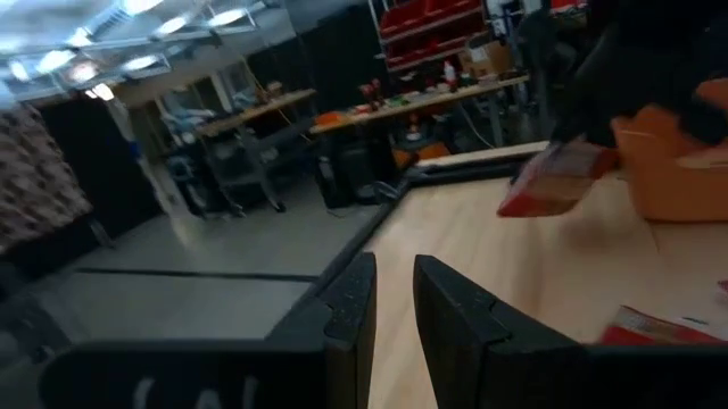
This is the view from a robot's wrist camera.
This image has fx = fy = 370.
Query: Please give distance of the point at [222, 205] from the point at [307, 44]. I need it in cm.
Result: Approx. 229.8 centimeters.
Query: Is the point at [416, 222] less than 42 centimeters out from the lens?
Result: Nope.
Query: What's the distance between the point at [416, 222] and the point at [542, 169]? I need it in cm.
Result: Approx. 28.7 centimeters.
Query: How far from the camera would you say the point at [604, 298] is? I need it in cm.
Result: Approx. 35.6 centimeters.
Query: Between the point at [222, 205] and the point at [531, 139], which is nearer the lens?
Result: The point at [531, 139].
Query: what depth is the point at [307, 44] at
I need it in cm.
Result: Approx. 470.9 centimeters.
